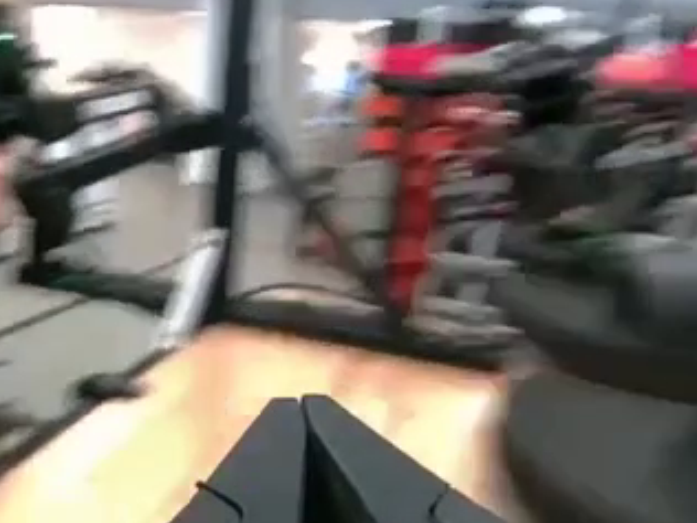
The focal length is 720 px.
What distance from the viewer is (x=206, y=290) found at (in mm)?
743

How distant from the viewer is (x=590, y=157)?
0.56m

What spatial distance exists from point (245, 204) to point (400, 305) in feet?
0.64

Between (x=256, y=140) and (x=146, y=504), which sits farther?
(x=256, y=140)

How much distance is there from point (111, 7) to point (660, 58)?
374.7 centimetres

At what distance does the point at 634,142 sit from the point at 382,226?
1920mm

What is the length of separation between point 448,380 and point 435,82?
1.72m

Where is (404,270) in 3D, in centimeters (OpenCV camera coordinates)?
(17.4, 3.2, 244.0)

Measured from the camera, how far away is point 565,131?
599mm

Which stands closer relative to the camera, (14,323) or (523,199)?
(523,199)

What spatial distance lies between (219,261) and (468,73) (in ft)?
5.21

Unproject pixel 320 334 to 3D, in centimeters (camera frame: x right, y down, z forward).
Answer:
(-3.1, 7.7, 75.7)

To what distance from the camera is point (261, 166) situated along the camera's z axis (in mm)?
756

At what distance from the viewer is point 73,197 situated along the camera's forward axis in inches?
31.85

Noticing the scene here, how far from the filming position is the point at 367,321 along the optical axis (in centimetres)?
77.7

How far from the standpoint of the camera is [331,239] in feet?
2.47

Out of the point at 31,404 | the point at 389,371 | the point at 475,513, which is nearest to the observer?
the point at 475,513

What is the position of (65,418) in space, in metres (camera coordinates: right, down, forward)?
(-0.213, 0.118, 0.508)

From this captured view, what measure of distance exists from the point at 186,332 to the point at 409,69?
1.81 metres

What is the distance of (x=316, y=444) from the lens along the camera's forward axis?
0.285ft

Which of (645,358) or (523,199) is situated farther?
(523,199)

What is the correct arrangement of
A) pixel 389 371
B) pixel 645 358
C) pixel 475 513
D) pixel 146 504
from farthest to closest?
pixel 389 371 > pixel 146 504 > pixel 645 358 > pixel 475 513

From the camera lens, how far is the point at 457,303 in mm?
2236
